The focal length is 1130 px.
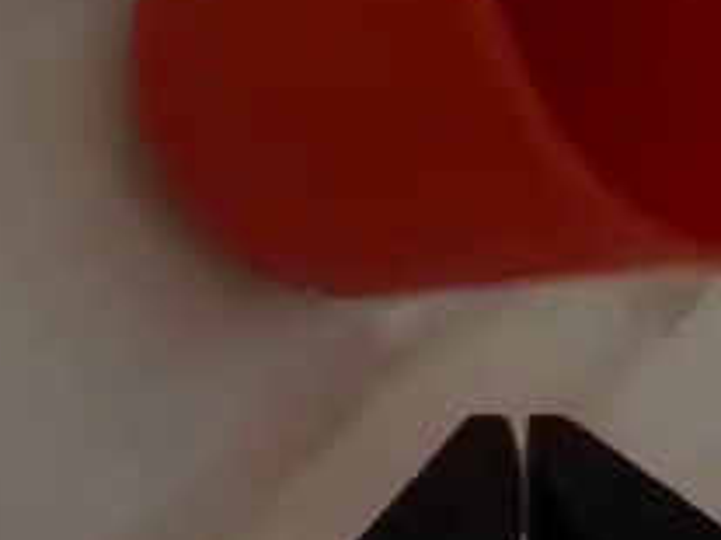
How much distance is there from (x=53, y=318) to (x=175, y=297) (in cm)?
2.2

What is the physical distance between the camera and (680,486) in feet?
0.931

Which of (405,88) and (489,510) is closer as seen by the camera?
(489,510)

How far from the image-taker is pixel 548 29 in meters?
0.210

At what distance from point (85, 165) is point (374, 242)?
0.187 feet

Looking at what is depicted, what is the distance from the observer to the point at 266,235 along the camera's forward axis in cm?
18.0

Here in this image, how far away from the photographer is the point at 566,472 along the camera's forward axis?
8.9 cm

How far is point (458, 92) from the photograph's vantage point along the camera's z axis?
0.131m

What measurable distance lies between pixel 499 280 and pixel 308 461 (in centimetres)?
6.6

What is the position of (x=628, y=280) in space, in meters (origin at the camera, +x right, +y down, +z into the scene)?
(0.067, 0.003, 0.278)

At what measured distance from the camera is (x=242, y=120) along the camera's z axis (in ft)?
0.542

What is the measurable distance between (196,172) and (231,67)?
0.077 ft

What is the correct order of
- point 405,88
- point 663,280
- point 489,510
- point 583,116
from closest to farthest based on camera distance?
point 489,510 → point 405,88 → point 583,116 → point 663,280

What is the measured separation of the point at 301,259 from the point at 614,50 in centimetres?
7.0

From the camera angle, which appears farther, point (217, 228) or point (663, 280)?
point (663, 280)

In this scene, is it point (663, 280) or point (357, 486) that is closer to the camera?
point (357, 486)

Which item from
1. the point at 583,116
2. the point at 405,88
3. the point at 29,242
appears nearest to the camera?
the point at 405,88

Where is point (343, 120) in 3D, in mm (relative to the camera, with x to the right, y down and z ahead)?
(-2, -20, 149)

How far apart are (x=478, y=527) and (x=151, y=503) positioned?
0.125 metres

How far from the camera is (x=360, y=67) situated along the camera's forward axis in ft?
0.466

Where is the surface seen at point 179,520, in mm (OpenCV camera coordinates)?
(-31, 43, 196)

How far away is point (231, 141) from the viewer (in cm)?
17.0

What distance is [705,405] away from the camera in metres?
0.293
